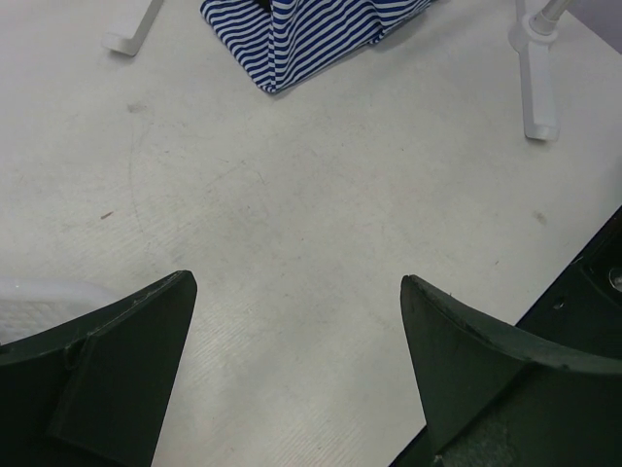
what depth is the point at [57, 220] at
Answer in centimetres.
36.6
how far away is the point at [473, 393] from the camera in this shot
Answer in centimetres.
8.3
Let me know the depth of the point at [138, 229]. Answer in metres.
0.374
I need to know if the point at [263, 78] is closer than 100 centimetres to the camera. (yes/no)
Yes
